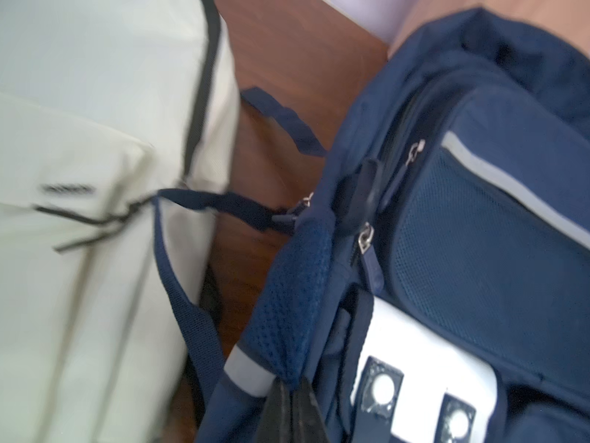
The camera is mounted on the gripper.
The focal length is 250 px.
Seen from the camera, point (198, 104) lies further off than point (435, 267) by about six centimetres.
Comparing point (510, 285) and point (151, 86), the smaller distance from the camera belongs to point (510, 285).
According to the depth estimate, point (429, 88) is fifteen centimetres from the camera.
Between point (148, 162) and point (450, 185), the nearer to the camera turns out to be point (450, 185).
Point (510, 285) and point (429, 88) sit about thirteen centimetres from each other.
